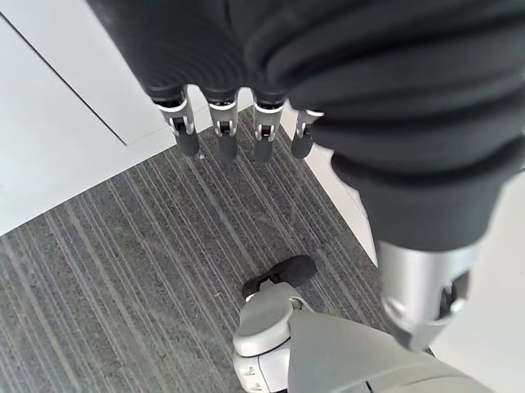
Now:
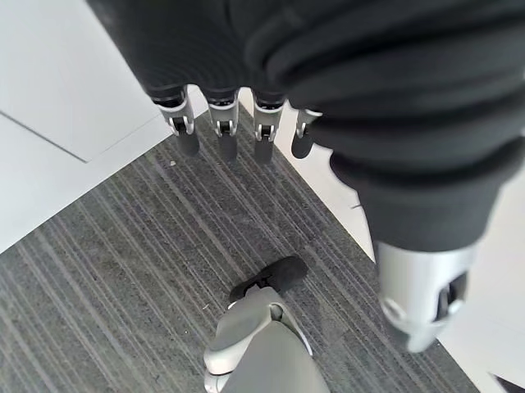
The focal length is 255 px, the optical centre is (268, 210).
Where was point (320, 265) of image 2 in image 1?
[329, 269]
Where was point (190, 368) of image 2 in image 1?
[196, 350]
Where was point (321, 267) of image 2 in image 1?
[329, 270]
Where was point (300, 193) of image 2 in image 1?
[318, 199]
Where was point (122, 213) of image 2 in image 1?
[149, 197]
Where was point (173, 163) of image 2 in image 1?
[202, 157]
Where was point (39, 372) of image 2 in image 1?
[50, 339]
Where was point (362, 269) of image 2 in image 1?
[369, 278]
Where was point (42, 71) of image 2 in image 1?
[114, 58]
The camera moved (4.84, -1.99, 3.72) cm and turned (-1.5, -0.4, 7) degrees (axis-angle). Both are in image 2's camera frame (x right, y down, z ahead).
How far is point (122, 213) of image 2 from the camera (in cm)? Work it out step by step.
In image 1: (149, 197)
Lens distortion: small
Without the rotation = (149, 197) rotated by (1.5, 0.4, -7) degrees = (150, 205)
Parallax in x = 150 - 122 = 28 px
Pixels from centre = 150 - 268 = -118 px
Depth = (focal length · move right - pixels from centre · move ahead) / parallax = (255 · 4.84 - (-118) · 3.72) / 28 = (1234.2 - (-438.96)) / 28 = 1673.16 / 28 = 59.8 cm
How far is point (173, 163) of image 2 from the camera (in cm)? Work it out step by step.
In image 1: (202, 157)
Lens distortion: small
Without the rotation = (202, 157) rotated by (1.5, 0.4, -7) degrees = (197, 159)
Parallax in x = 197 - 173 = 24 px
Pixels from centre = 197 - 268 = -71 px
Depth = (focal length · move right - pixels from centre · move ahead) / parallax = (255 · 4.84 - (-71) · 3.72) / 24 = (1234.2 - (-264.12)) / 24 = 1498.32 / 24 = 62.4 cm
